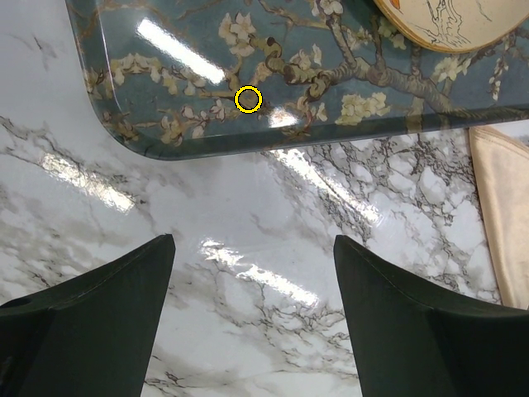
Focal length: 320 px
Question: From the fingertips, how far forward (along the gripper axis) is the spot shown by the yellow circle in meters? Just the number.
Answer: 0.116

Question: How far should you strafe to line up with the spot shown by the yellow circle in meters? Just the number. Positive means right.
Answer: -0.006

